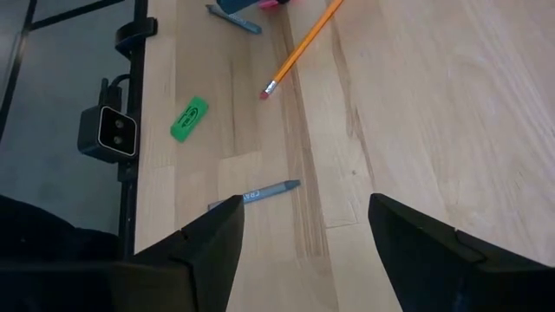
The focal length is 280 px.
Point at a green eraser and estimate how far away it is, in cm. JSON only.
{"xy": [193, 113], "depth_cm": 29.3}
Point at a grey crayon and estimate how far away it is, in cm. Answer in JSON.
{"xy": [249, 26], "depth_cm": 31.1}
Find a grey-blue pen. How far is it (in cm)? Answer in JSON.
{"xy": [266, 191], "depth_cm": 25.0}
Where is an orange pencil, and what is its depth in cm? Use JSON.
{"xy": [263, 96], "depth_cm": 28.2}
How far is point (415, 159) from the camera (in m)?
0.231
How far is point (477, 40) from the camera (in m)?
0.248
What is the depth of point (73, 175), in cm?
143.2
